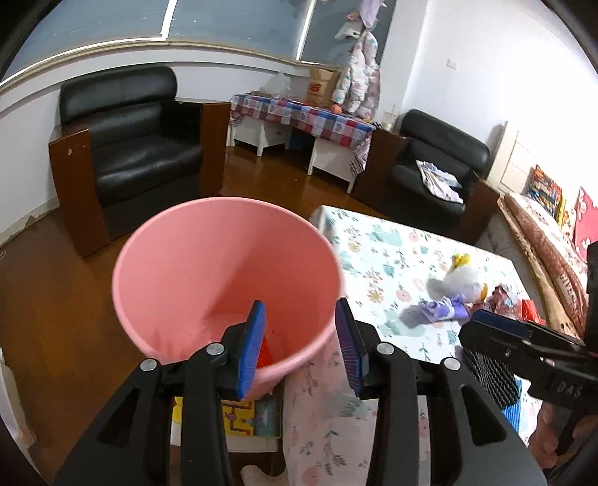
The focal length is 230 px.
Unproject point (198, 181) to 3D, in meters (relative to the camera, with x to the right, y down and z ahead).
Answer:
(-0.529, -0.335, 1.080)

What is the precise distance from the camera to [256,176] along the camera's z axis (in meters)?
1.571

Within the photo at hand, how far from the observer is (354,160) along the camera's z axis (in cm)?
143.4

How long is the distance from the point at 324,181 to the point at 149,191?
4.084 ft

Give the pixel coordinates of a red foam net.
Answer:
[266, 351]

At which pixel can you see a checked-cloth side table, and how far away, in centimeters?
(299, 112), 149.0 centimeters

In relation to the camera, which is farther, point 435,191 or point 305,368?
point 435,191

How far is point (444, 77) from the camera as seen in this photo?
4.145ft

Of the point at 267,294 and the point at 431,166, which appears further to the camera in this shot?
the point at 431,166

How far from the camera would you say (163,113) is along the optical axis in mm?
1019

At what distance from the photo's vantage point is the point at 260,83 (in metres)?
1.823

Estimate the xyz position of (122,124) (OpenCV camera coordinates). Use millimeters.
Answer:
(-968, -663, 833)

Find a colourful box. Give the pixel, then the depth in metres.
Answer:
[243, 415], 0.278 metres

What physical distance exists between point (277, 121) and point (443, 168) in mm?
1328

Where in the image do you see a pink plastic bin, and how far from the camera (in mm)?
(224, 269), 335 mm

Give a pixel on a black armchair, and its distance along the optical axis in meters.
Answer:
(138, 146), 0.844 meters

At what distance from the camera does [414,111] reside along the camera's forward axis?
1516 millimetres

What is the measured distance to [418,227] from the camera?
1356 millimetres

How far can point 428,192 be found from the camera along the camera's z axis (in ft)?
3.949

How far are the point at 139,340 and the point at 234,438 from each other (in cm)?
25.4

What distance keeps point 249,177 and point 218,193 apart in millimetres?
334

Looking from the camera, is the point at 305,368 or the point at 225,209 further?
the point at 225,209
